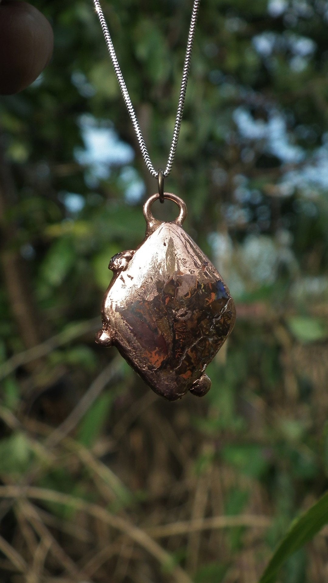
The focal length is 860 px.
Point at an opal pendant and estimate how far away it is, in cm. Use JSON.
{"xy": [167, 308], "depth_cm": 16.9}
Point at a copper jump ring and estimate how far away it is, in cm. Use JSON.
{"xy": [160, 185], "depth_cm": 17.2}
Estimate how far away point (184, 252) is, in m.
0.171
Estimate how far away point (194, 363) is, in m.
0.170
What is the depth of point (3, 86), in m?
0.173
